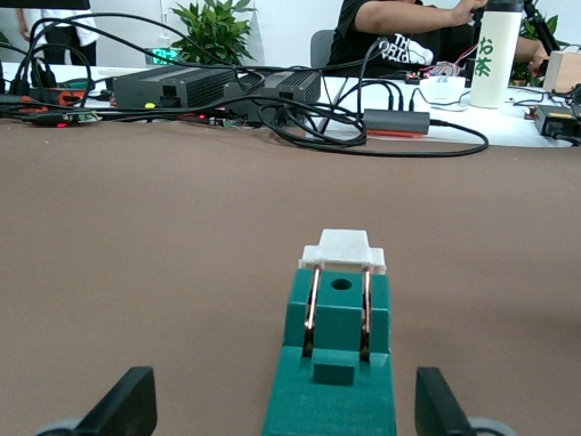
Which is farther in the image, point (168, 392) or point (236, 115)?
point (236, 115)

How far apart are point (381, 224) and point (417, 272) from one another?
7.4cm

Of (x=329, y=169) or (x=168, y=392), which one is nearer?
(x=168, y=392)

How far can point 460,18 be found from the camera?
4.291ft

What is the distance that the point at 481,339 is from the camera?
8.75 inches

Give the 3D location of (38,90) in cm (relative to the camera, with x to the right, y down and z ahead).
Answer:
(-40.3, -20.3, 74.1)

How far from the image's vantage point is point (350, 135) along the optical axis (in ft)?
1.940

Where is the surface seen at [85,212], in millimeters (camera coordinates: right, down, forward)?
(-165, -4, 369)

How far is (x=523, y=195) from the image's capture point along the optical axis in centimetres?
40.5

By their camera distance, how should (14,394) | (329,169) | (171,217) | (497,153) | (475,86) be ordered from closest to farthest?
(14,394) < (171,217) < (329,169) < (497,153) < (475,86)

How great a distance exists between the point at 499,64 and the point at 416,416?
0.859 meters

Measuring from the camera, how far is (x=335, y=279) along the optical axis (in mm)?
187

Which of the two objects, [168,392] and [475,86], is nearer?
[168,392]

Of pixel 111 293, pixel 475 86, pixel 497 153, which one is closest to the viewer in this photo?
pixel 111 293

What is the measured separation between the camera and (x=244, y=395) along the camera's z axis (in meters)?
0.193

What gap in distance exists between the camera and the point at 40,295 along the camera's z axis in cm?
26.5

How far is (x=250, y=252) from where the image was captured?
308 millimetres

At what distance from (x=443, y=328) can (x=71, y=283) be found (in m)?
0.220

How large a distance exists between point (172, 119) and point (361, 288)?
1.729ft

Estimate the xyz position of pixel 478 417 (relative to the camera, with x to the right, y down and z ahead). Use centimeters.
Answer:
(7.9, 8.4, 17.7)

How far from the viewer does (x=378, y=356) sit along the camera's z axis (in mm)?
167

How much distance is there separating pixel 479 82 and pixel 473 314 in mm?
755

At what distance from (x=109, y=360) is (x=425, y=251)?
0.688 ft
